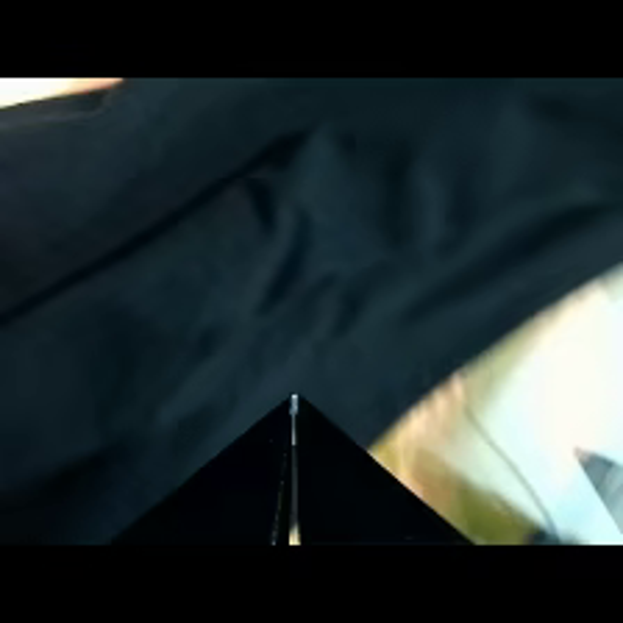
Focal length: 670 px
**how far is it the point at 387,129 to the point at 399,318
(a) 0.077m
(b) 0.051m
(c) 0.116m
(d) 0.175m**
(a)

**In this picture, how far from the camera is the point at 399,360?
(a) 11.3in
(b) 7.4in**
(a)

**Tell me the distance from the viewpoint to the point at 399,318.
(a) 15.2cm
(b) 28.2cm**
(b)

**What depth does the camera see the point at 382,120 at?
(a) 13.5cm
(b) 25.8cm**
(b)

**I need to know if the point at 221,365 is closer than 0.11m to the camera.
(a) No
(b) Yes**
(a)

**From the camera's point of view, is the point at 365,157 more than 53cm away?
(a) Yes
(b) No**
(b)

